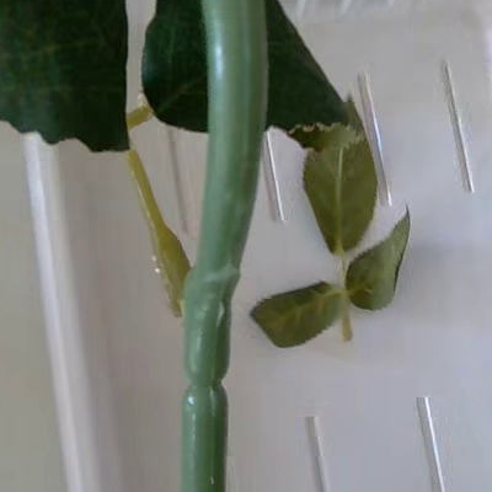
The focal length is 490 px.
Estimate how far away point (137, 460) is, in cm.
23.2
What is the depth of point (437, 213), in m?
0.25
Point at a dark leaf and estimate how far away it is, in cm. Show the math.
Location: (298, 316)
Edges: (261, 327), (342, 304)
Size in pixels = sqrt((342 - 261)^2 + (327 - 304)^2) = 84 px
Real size ≈ 4.2 cm
Distance = focal length * real size / size in pixels = 490 * 4.2 / 84 = 24.5 cm
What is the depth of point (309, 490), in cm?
23.7
